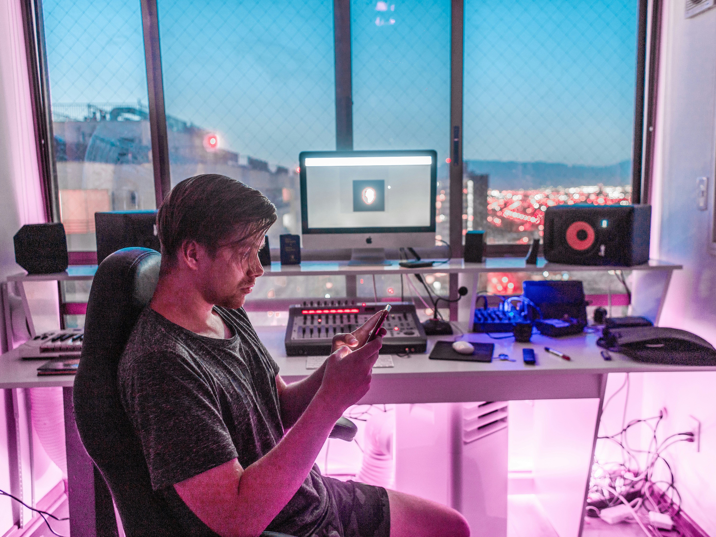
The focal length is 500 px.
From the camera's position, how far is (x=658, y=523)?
77.3 inches

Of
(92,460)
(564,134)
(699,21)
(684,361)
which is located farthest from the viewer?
(564,134)

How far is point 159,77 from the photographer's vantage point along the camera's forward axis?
91.9 inches

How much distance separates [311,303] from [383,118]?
100 centimetres

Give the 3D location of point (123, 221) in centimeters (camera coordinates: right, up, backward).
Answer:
(-87, 17, -187)

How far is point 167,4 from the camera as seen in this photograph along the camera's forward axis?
2.32 meters

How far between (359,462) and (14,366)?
1492 millimetres

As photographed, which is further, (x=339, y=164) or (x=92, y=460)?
(x=339, y=164)

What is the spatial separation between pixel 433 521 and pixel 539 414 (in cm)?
123

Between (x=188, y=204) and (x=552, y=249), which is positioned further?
(x=552, y=249)

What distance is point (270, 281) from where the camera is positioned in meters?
2.43

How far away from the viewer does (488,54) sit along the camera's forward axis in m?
2.35

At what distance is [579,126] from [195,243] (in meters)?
2.10

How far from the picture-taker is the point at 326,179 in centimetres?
204

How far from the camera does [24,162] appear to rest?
2203mm

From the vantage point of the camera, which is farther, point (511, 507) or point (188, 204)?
point (511, 507)

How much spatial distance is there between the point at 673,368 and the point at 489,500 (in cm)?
78

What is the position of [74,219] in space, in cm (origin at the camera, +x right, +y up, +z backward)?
(-136, 23, -243)

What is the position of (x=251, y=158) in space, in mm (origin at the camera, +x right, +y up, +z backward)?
(-503, 523, -2392)

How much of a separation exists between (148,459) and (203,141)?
1.89 metres

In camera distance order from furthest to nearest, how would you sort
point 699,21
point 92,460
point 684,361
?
point 699,21
point 684,361
point 92,460

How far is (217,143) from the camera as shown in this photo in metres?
2.38

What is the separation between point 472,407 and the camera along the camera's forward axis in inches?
69.4
